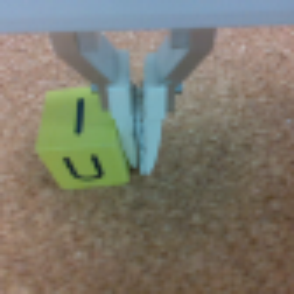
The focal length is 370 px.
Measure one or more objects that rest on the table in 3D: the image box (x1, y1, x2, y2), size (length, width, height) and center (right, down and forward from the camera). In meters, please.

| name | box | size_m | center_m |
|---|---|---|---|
| yellow-green letter cube | [35, 88, 130, 189] | [0.044, 0.038, 0.026] | [-0.031, -0.005, 0.183] |

